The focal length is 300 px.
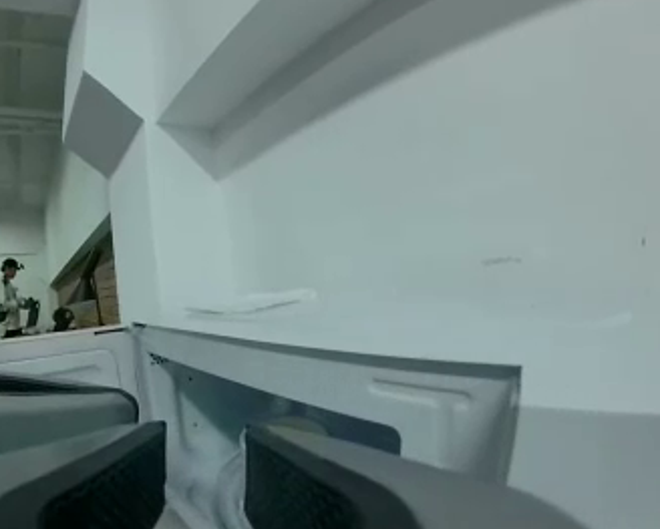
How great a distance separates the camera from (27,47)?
127.9cm

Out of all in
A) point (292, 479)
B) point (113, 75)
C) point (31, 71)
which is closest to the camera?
point (292, 479)

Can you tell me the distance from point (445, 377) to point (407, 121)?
1.453 feet

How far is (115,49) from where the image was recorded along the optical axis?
56.7cm

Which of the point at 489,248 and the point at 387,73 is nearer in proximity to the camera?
the point at 489,248

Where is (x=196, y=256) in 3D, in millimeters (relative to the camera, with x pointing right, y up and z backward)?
(-316, 22, -681)

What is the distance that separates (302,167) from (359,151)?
0.124 metres

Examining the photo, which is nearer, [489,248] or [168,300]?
[489,248]

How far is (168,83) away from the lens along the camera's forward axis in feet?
1.923

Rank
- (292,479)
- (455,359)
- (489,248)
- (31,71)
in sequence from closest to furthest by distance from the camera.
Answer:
(292,479), (455,359), (489,248), (31,71)

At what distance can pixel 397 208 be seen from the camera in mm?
490

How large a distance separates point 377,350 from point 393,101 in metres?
0.456

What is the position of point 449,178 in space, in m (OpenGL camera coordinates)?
(0.171, 0.118, -0.441)

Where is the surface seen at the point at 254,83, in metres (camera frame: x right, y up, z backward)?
(-0.142, 0.408, -0.617)

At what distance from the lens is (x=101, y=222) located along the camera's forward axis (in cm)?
117.6

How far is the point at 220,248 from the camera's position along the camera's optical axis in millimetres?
737

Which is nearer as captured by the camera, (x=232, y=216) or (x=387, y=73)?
(x=387, y=73)

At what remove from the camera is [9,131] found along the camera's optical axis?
1667mm

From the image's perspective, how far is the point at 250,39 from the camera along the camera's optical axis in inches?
18.77

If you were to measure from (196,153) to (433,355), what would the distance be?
0.777 m

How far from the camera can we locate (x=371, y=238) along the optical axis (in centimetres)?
52.0

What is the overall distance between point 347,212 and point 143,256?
500 mm

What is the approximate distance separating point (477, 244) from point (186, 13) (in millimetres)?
731
